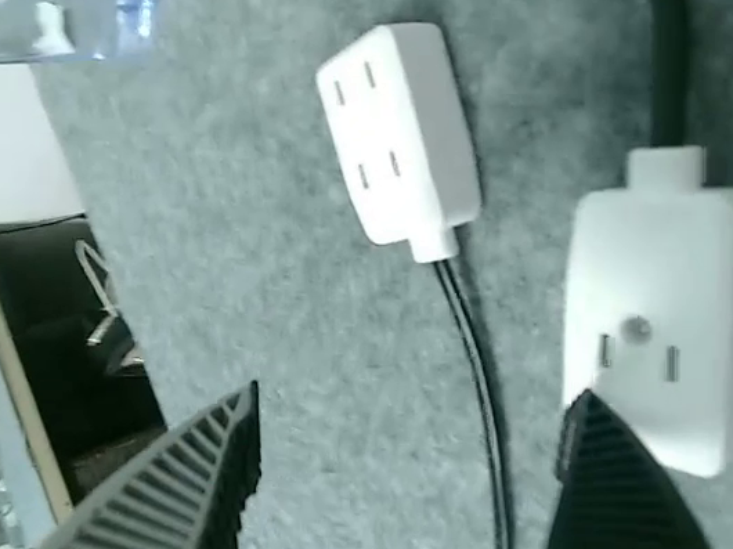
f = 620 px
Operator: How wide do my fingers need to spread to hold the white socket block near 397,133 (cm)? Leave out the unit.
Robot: 3.4
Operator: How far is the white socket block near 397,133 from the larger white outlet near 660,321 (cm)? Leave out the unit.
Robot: 7.1
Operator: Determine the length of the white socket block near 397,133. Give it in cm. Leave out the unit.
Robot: 5.8
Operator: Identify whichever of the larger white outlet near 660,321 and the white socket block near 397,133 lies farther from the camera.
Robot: white socket block
